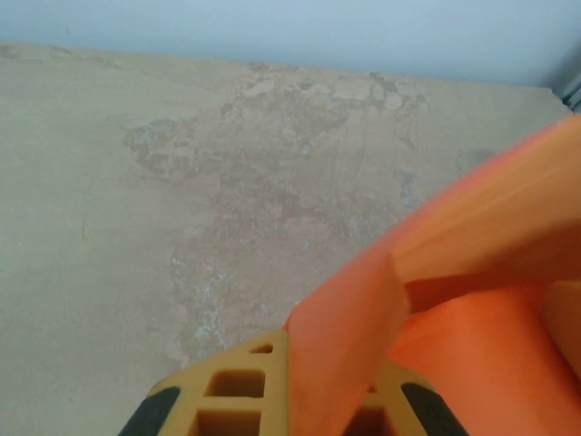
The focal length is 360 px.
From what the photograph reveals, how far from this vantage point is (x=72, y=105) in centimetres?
33.8

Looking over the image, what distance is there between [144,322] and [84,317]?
38mm

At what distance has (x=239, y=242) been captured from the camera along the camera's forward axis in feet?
0.956

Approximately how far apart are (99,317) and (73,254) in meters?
0.053

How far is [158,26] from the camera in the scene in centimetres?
44.0

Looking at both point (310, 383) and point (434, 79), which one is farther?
point (434, 79)

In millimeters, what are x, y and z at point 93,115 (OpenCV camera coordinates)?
(-185, -96, 337)

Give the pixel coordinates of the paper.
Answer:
[349, 327]

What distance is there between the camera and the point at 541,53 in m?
0.613

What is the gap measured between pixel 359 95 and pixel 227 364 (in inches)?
17.34

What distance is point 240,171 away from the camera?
1.104 feet

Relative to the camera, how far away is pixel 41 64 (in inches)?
14.22

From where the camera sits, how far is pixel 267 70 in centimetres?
44.5

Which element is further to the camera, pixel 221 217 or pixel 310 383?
pixel 221 217

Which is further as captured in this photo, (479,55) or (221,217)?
(479,55)

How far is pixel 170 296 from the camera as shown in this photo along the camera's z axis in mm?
253

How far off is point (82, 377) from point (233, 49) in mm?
427

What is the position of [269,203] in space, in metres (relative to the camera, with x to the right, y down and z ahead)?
(-0.016, -0.011, 0.322)
